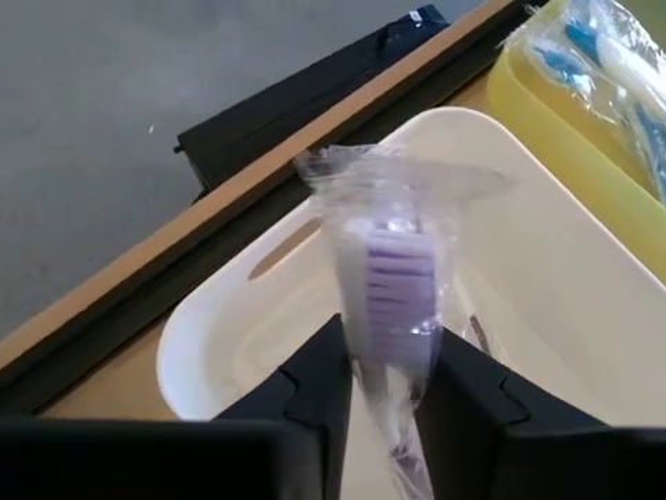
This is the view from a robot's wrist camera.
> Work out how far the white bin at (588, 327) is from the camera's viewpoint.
Approximately 0.182 meters
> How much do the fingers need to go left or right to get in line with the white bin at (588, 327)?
0.093 meters right
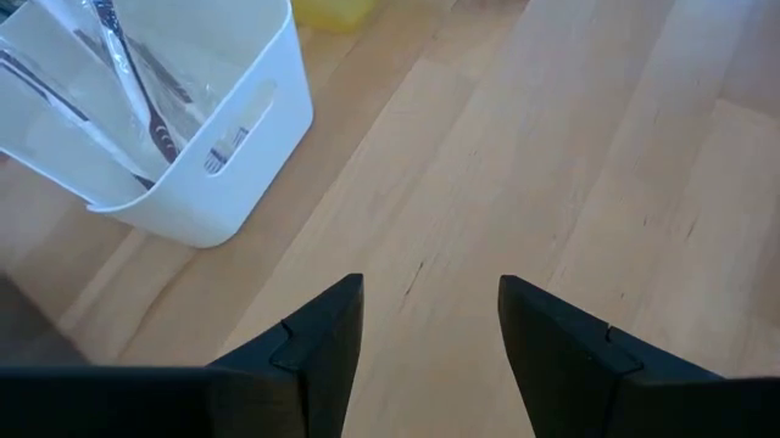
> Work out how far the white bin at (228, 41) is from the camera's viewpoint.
Approximately 0.251 meters
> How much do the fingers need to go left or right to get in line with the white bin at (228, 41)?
0.116 meters left
